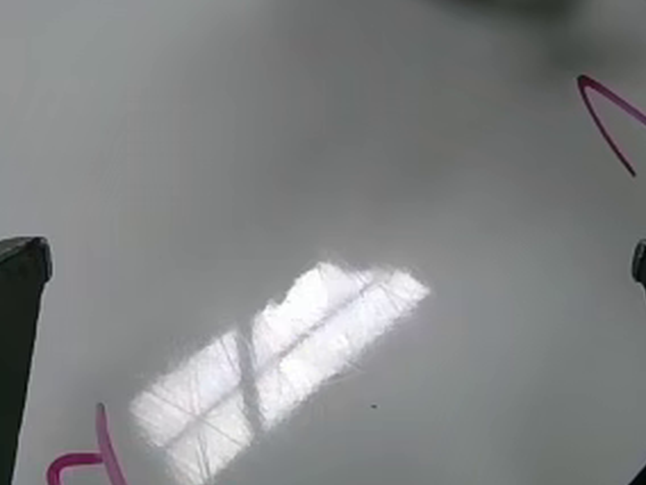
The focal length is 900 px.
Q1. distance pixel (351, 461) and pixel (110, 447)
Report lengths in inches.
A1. Best guess: 1.7 inches.

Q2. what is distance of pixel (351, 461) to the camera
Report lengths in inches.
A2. Roughly 6.3 inches.

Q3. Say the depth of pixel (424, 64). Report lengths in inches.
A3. That's 8.1 inches.

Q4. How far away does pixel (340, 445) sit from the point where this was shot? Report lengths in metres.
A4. Approximately 0.162 metres.

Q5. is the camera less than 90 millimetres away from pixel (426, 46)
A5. no

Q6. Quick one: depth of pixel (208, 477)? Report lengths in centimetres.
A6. 15.4 centimetres, roughly.

